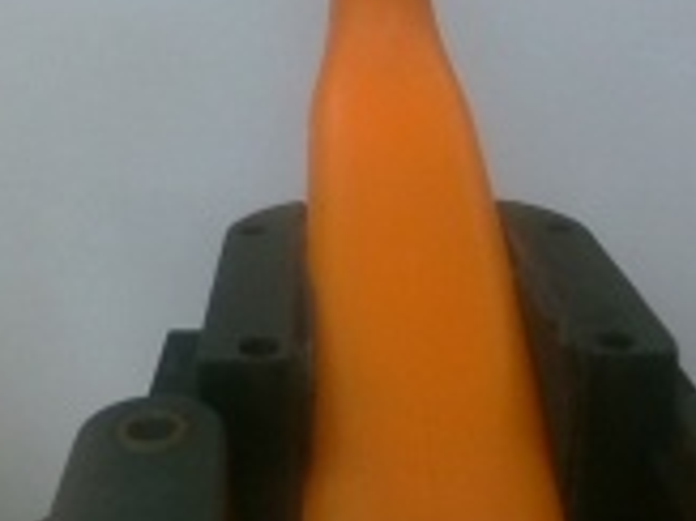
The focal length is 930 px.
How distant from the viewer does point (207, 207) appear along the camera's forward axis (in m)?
0.232

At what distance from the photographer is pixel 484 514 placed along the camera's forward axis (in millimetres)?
77

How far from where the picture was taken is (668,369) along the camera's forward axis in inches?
3.03

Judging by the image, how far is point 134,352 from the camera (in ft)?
0.658

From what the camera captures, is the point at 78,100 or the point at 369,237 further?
the point at 78,100

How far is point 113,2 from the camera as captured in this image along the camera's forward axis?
0.990ft

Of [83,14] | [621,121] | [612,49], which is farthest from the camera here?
[83,14]

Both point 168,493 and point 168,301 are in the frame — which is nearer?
point 168,493

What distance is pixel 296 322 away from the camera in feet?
0.283

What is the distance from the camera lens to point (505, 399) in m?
0.085

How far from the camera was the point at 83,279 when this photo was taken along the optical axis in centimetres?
21.6

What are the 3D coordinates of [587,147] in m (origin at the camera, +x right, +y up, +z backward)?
(0.062, 0.029, -0.241)

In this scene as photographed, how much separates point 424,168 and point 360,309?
1.03 inches

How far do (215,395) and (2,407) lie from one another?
5.13 inches

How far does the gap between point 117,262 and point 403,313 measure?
0.142 m

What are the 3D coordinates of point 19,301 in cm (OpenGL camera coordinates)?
(-7.6, -0.9, -21.2)

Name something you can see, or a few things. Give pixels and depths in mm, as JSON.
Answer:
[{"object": "orange handle", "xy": [420, 420], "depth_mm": 83}]
